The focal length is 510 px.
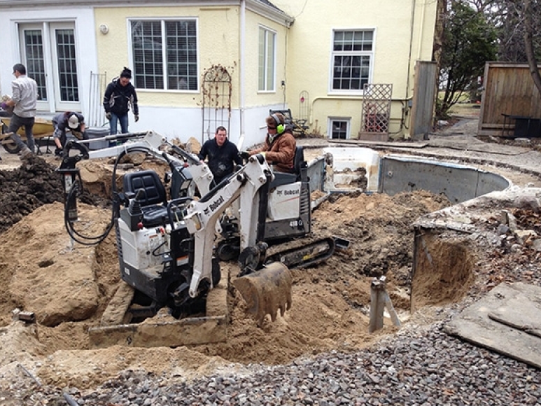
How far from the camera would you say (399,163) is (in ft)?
36.8

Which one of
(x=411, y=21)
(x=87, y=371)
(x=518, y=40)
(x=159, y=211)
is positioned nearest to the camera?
(x=87, y=371)

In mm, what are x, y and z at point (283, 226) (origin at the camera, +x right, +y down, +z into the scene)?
(171, 301, 6532)

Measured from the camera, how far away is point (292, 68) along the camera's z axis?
52.8ft

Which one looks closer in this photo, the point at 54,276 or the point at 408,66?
the point at 54,276

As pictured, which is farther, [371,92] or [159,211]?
[371,92]

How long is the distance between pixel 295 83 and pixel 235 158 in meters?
9.43

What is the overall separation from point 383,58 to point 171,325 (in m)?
12.9

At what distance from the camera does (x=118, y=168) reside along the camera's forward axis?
9.77m

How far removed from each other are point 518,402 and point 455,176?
7.92m

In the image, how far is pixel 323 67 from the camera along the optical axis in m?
15.8

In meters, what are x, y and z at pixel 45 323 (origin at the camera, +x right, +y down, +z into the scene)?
(-2.28, 1.23, 5.17)

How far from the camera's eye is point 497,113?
15745 mm

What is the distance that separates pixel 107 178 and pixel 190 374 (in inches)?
249

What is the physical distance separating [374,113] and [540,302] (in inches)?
450

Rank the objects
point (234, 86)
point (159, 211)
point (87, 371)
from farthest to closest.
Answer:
1. point (234, 86)
2. point (159, 211)
3. point (87, 371)

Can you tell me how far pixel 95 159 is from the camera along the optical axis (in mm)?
10164

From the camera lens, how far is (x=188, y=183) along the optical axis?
17.5 feet

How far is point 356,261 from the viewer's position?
7.18 metres

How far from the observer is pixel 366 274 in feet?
23.0

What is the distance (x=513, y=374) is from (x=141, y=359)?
8.84 feet

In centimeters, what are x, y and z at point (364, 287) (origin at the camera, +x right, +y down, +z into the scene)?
(122, 108, 655)

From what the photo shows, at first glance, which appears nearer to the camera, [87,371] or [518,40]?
[87,371]
